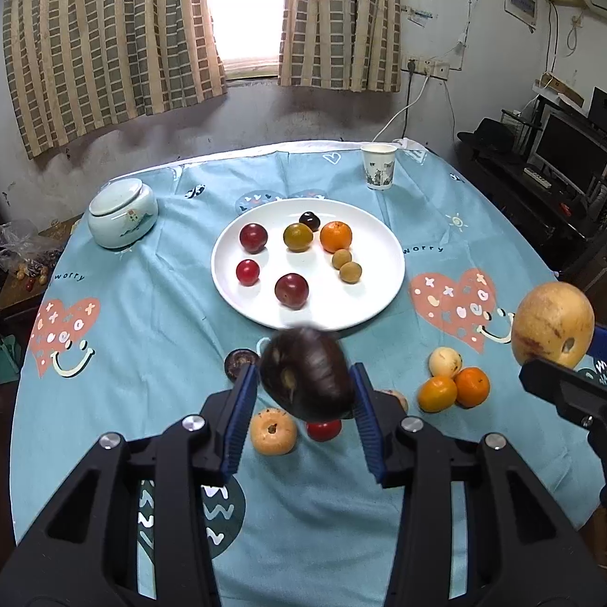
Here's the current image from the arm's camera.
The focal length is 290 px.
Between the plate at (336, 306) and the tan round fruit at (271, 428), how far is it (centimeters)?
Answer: Somewhere around 16.7 cm.
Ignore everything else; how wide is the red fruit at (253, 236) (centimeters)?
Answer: I'd say 4.0 cm.
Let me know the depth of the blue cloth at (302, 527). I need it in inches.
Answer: The depth is 7.7 in.
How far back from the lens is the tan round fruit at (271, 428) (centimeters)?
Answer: Looks like 23.8 cm.
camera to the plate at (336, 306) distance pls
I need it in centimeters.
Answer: Approximately 34.7 cm.
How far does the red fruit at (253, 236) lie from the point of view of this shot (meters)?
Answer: Approximately 0.387 m.
